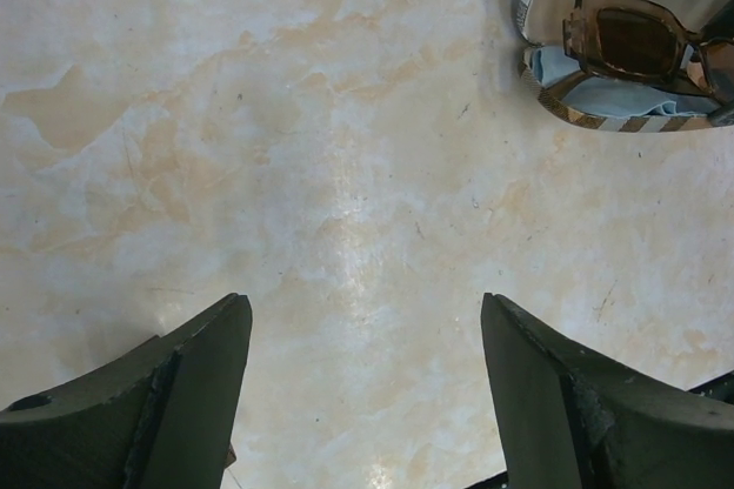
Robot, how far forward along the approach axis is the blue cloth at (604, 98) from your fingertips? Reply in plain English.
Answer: The axial distance from the jaws to the blue cloth at (604, 98) is 139mm.
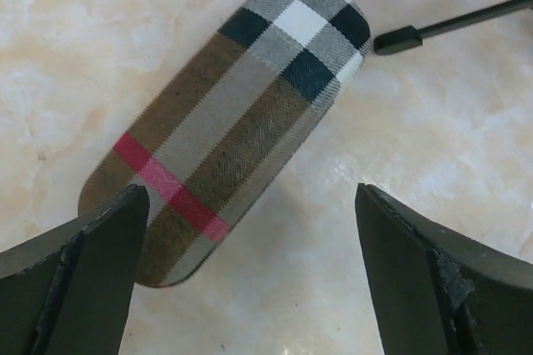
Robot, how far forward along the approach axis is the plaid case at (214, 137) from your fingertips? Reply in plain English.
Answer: The axial distance from the jaws to the plaid case at (214, 137) is 29mm.
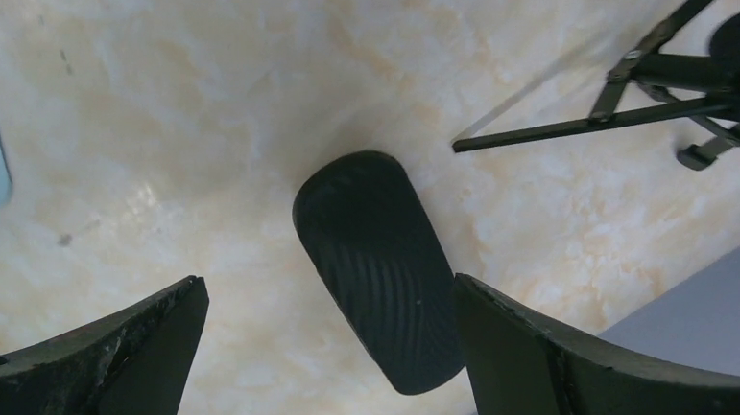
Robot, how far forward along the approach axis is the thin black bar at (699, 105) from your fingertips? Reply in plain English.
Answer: The axial distance from the jaws to the thin black bar at (699, 105) is 56mm.
